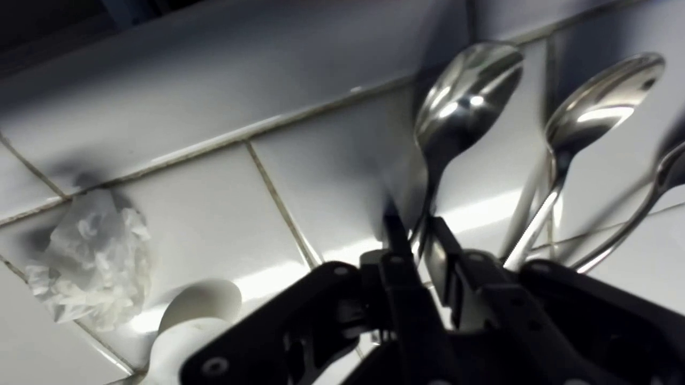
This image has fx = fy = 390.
What depth does the camera see the crumpled translucent scrap at? Report lengths in centimetres.
Approximately 13.3 centimeters.
I'm curious how wide the crumpled translucent scrap is. Report lengths in centimetres.
Approximately 4.4 centimeters.
